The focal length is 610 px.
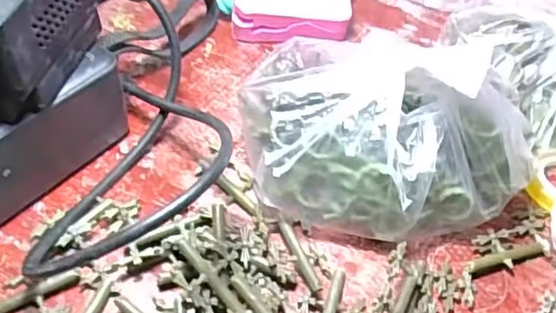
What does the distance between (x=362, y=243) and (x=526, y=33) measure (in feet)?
0.522

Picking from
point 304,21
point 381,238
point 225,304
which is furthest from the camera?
point 304,21

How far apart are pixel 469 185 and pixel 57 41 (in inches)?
7.50

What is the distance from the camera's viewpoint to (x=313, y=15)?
0.367m

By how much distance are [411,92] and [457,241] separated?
0.246ft

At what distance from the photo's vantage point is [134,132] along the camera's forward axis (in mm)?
327

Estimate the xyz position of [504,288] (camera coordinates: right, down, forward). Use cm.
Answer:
(10.4, 6.0, 27.5)

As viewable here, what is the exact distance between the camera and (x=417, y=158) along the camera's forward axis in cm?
26.6

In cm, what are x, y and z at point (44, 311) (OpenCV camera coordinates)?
(-9.6, 6.4, 25.6)

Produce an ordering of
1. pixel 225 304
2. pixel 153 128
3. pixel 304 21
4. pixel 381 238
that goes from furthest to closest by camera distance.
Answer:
pixel 304 21 → pixel 153 128 → pixel 381 238 → pixel 225 304

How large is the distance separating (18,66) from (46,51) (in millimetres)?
19

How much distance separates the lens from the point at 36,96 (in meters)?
0.256

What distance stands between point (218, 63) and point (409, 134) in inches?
5.59

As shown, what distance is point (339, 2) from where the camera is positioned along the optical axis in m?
0.375

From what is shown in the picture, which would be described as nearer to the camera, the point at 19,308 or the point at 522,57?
the point at 19,308

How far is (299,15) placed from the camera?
366mm

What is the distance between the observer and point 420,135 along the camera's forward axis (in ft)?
0.885

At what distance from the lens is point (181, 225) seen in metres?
0.280

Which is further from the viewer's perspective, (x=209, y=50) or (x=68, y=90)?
(x=209, y=50)

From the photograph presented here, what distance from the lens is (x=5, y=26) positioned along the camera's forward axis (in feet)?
0.747

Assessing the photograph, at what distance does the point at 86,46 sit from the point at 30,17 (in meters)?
0.046

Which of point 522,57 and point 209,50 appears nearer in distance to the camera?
point 522,57

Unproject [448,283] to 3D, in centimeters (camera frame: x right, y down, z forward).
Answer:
(7.7, 5.7, 27.1)
